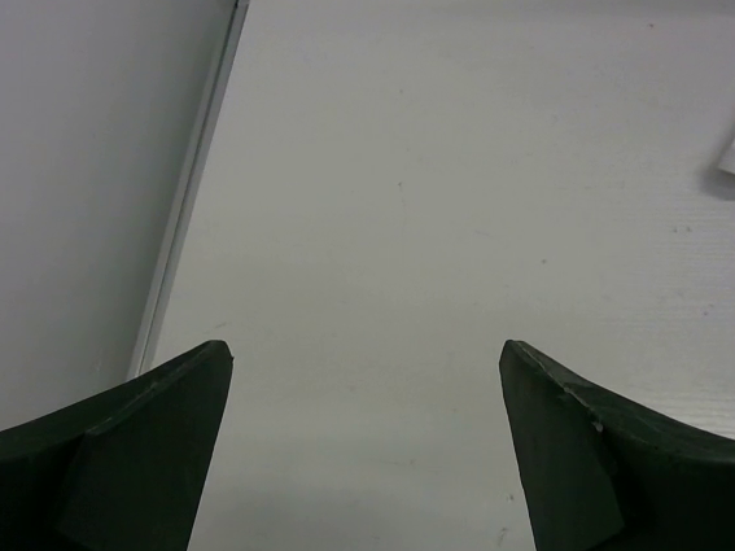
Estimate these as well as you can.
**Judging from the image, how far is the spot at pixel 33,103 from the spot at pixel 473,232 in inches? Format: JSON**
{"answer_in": 14.4}

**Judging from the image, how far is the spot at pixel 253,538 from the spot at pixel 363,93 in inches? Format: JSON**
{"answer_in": 13.9}

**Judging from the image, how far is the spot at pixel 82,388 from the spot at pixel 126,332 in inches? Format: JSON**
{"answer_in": 2.7}

